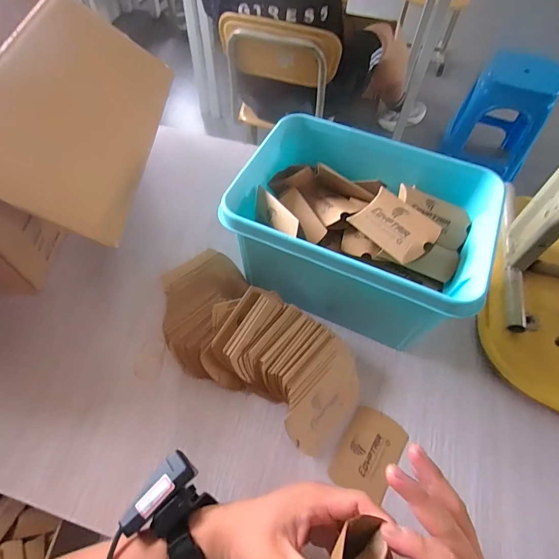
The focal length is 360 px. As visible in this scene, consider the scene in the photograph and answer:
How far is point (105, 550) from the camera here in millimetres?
305

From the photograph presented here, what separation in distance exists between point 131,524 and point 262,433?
0.508 feet

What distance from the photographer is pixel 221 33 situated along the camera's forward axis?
1005 mm

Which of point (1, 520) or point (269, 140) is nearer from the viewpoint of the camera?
point (269, 140)

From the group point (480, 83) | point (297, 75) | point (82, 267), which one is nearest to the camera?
point (82, 267)

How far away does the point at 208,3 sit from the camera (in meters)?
1.011

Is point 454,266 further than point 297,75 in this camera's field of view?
No

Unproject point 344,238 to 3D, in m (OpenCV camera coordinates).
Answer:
(0.074, -0.047, 0.418)

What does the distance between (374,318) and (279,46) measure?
2.892ft

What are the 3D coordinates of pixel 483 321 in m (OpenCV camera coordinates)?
(0.267, 0.055, 0.482)

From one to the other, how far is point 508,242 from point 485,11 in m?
2.127

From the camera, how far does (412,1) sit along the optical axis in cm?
196.7

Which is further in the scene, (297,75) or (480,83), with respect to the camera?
(480,83)

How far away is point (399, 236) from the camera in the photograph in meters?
0.382

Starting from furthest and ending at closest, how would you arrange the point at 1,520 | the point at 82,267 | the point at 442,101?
the point at 442,101, the point at 1,520, the point at 82,267

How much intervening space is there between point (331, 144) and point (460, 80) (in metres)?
2.166

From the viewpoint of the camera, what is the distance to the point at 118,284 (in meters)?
0.504

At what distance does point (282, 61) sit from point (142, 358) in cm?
92.9

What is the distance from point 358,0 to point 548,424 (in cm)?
241.6

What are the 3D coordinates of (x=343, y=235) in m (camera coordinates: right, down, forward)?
(0.074, -0.050, 0.419)

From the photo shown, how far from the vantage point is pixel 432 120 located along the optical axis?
2340 mm

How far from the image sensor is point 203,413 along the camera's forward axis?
42.4 centimetres

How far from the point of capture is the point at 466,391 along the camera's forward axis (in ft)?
1.451
